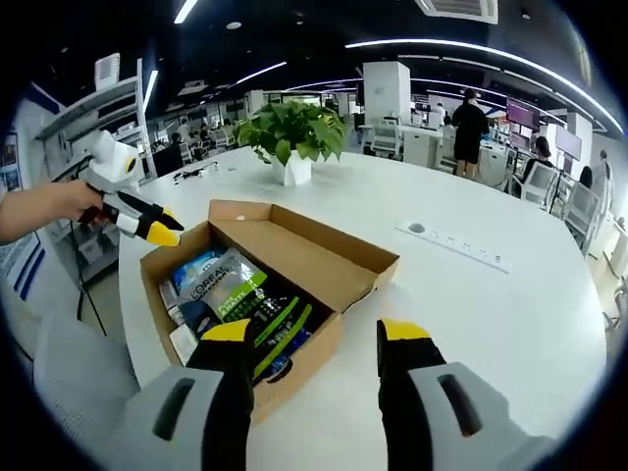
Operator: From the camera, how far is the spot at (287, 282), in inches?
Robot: I'd estimate 8.6 in.
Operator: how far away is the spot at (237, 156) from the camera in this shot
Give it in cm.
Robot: 134.0 cm from the camera.
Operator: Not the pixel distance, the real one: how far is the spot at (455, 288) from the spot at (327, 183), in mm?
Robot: I get 535 mm.
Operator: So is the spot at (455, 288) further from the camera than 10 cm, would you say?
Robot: Yes.
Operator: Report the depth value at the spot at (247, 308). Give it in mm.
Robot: 205 mm from the camera.
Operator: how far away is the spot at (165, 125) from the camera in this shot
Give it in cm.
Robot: 447.7 cm, roughly.
